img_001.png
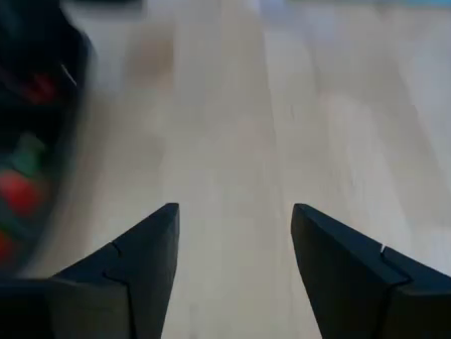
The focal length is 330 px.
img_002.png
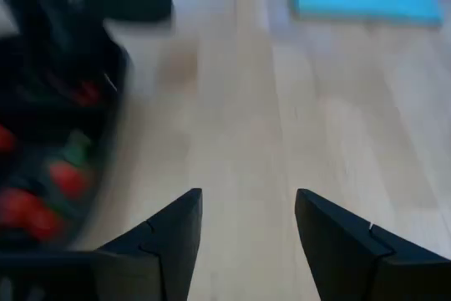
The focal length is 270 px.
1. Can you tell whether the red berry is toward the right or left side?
Left.
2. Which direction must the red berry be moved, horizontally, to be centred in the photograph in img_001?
Right.
